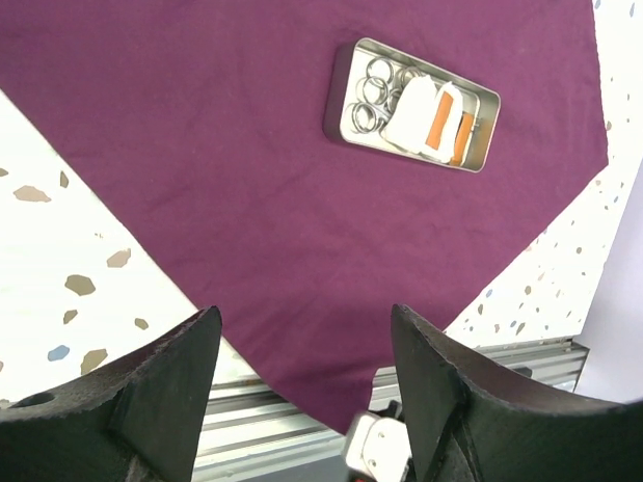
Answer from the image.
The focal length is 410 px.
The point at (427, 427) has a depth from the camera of 9.9 cm.
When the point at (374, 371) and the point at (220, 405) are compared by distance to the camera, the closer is the point at (220, 405).
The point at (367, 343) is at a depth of 47.6 cm.
